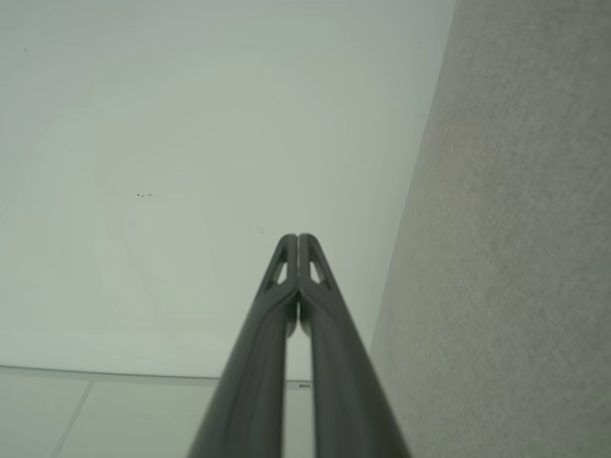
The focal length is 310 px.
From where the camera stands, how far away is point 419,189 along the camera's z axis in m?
0.350

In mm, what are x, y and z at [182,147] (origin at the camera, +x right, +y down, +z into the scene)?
(-236, -158, 591)

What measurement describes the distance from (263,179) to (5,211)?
1.914ft

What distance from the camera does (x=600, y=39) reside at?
0.135 metres

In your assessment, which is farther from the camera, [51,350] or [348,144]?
[51,350]

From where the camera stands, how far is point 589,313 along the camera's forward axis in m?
0.143

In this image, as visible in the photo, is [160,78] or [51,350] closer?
[160,78]

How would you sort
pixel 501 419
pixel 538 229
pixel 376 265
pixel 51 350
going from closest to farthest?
1. pixel 538 229
2. pixel 501 419
3. pixel 376 265
4. pixel 51 350

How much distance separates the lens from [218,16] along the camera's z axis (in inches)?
18.55

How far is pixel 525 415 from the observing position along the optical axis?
18.1cm

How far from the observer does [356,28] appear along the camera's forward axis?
0.478 metres

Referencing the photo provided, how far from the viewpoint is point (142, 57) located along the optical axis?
0.502 m

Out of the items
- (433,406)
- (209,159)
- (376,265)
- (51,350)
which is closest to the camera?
(433,406)

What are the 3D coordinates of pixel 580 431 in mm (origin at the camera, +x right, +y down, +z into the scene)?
(133, 98, 147)

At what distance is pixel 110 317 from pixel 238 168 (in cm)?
60.3

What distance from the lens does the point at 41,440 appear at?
71.9 centimetres

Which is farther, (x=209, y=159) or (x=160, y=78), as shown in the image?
(x=209, y=159)

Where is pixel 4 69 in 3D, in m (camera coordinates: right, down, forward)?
(-0.521, -0.278, 0.497)

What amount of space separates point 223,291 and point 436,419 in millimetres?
609

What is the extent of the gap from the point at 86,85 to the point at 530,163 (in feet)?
2.148

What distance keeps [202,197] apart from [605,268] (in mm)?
629

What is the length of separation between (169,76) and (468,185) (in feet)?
1.662

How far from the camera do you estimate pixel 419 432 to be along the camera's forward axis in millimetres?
328
